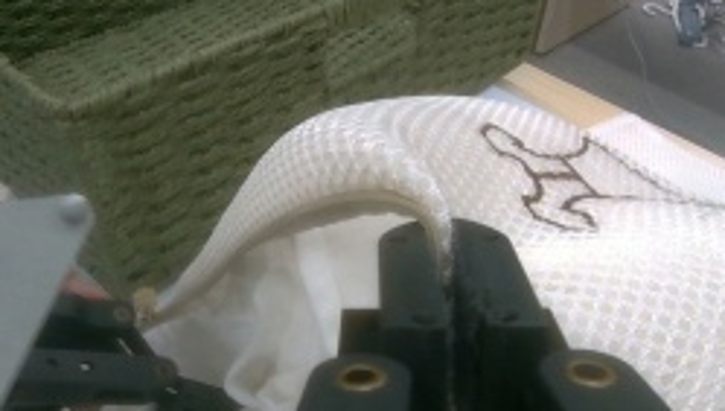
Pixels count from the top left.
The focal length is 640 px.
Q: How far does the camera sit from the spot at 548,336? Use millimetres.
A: 75
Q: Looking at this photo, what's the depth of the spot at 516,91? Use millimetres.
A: 503
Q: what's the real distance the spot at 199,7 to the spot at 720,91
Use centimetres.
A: 165.3
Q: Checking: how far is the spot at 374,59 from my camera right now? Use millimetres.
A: 376
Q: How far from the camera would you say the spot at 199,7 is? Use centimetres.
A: 55.2
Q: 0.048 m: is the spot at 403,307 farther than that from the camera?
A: yes
